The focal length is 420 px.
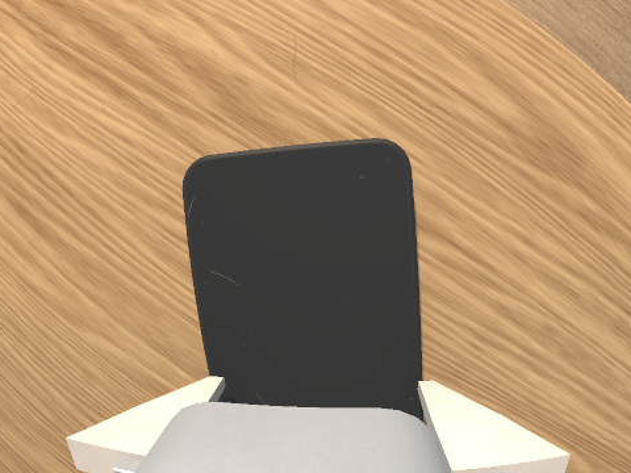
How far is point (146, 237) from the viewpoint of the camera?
0.485 feet

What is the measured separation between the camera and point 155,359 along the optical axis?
15.4 cm

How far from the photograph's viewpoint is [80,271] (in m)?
0.15

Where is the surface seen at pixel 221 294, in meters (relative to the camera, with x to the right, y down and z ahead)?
(-0.032, 0.020, 0.138)

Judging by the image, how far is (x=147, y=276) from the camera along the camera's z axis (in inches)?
5.89

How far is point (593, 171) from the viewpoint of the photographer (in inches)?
4.99

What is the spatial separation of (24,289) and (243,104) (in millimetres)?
130

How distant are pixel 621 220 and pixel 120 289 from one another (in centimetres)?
19.5

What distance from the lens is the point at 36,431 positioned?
0.555ft

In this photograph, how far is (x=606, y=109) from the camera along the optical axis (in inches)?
4.85

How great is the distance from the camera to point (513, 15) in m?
0.12

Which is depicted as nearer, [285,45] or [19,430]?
[285,45]

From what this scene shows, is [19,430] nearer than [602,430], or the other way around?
[602,430]

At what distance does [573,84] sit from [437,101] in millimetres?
54

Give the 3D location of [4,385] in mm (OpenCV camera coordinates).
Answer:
(-165, 77, 168)

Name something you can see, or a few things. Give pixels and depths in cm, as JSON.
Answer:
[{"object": "phone", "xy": [308, 275], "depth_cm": 13.4}]

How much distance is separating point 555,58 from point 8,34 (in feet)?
0.78
